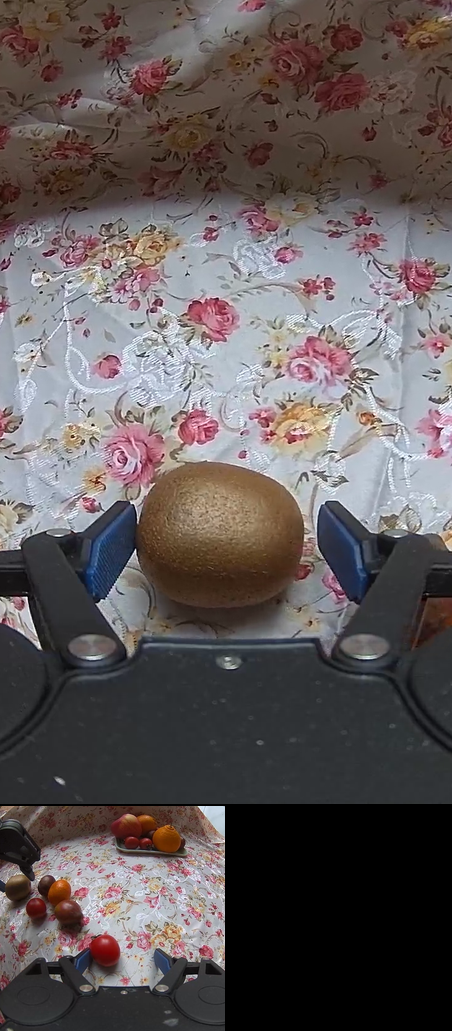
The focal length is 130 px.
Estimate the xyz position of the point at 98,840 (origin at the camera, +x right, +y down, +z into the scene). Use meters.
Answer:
(-0.039, -0.196, 0.285)

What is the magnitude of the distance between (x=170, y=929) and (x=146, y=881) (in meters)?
0.093

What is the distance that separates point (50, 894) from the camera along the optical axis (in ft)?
0.549

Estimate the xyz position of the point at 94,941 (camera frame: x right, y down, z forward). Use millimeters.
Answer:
(-17, 22, 123)

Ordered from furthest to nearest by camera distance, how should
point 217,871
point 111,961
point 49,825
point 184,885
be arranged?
point 49,825 > point 217,871 > point 184,885 > point 111,961

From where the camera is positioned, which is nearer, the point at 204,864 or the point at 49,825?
the point at 204,864

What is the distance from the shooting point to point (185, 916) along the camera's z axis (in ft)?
0.564

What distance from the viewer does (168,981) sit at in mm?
58

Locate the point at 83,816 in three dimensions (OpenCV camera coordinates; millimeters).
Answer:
(-90, -280, 270)

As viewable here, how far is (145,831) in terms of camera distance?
0.274 metres

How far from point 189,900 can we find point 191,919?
1.45 inches

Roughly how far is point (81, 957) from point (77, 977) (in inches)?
1.58

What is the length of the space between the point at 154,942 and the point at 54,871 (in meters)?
0.226

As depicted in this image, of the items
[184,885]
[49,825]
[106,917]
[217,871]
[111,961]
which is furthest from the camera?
[49,825]

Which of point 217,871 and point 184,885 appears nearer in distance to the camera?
point 184,885

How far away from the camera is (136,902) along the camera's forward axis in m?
0.186

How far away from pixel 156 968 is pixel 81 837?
1.183 feet

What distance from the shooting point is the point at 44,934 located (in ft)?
0.533

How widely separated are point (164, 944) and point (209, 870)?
0.235 meters

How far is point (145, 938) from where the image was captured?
6.22 inches

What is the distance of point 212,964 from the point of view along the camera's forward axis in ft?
0.217

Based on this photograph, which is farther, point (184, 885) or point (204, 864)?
point (204, 864)

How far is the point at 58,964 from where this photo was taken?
84 mm
